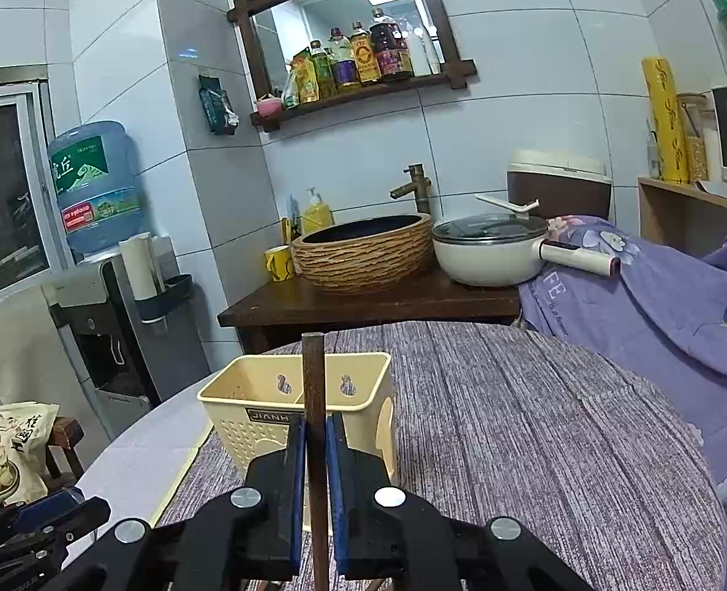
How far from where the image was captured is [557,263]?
2.329ft

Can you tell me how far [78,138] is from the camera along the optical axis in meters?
0.760

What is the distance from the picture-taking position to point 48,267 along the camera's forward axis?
36.99 inches

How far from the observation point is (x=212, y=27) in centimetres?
101.1

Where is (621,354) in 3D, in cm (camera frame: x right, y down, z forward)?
(48.0, 9.4, 57.1)

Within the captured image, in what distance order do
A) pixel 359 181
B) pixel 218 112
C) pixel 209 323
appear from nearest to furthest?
pixel 218 112, pixel 209 323, pixel 359 181

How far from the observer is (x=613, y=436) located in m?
0.323

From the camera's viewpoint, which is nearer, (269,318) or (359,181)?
(269,318)

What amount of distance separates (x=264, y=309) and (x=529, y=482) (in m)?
0.813

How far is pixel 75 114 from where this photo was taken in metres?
0.977

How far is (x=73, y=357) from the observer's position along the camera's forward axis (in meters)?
0.970

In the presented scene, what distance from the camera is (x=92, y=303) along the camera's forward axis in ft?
2.788

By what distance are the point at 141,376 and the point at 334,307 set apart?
59.7 cm

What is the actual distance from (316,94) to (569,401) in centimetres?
109.6

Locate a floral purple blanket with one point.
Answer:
[681,311]

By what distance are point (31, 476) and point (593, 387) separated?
2.934 ft

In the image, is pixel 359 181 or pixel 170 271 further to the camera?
pixel 359 181

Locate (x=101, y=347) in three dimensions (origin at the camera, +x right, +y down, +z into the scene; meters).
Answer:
(-0.795, 0.148, 0.945)
